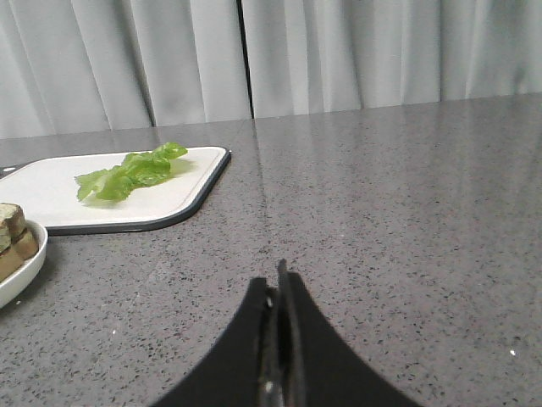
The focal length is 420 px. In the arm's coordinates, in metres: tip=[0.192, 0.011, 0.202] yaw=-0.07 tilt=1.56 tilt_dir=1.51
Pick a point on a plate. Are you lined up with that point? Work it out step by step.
Plate: pixel (15, 283)
Spot straight below the gripper: below the picture
Gap right in the picture ≈ -0.193 m
Gap up in the picture ≈ 0.152 m
Picture right, in the arm's axes = (cos(yaw), sin(yaw)) = (cos(-0.07), sin(-0.07)) = (0.998, -0.070)
Picture up, in the arm's axes = (-sin(yaw), cos(yaw)) = (0.070, 0.998)
Move = gap right · picture right + gap up · picture up = -0.193 · (0.998, -0.070) + 0.152 · (0.070, 0.998) = (-0.182, 0.165) m
Target = tip + move = (0.192, 0.011) + (-0.182, 0.165) = (0.010, 0.176) m
Distance to move = √((-0.182)² + 0.165²) = 0.246 m
Lined up (within 0.02 m)? 0.246 ≥ 0.02, so no
